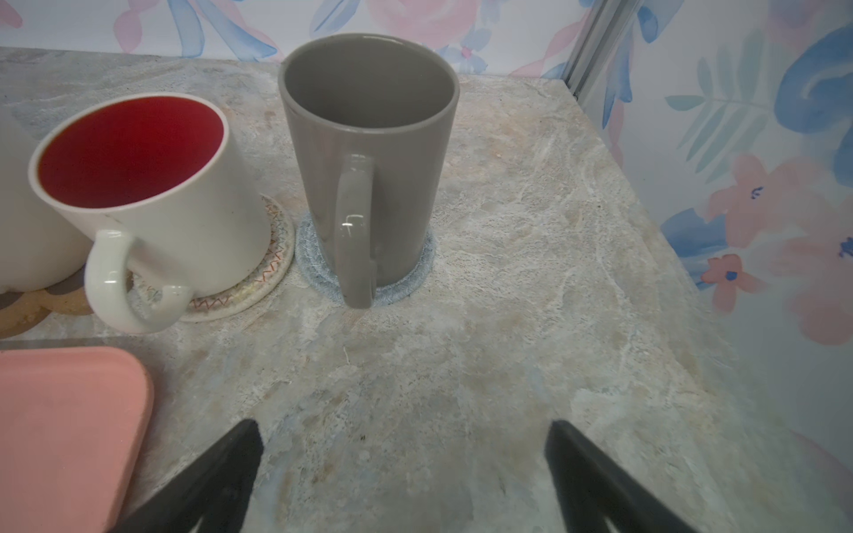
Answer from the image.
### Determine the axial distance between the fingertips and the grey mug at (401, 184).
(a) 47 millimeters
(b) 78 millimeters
(b)

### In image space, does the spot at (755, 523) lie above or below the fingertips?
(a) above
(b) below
(b)

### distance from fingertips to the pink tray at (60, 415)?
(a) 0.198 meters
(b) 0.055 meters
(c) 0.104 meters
(a)

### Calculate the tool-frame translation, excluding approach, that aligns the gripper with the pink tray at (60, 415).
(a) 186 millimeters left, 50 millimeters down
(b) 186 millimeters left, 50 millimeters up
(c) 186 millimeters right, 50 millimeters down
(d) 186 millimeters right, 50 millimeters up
(a)

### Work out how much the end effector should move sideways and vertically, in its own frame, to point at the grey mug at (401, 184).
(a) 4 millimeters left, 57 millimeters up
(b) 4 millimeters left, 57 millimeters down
(a)

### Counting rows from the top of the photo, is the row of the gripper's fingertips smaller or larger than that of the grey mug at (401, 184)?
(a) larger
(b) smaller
(a)

